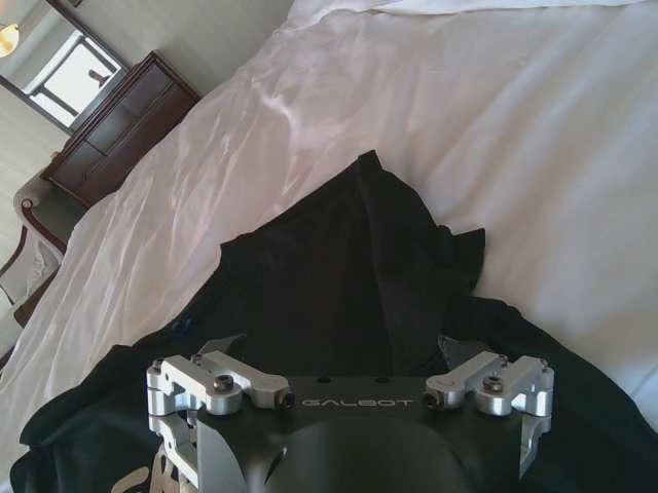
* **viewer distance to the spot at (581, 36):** 29.2 centimeters
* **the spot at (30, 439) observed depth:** 41.0 centimeters
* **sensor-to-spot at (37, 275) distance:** 279.0 centimeters
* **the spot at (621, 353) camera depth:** 16.8 centimeters
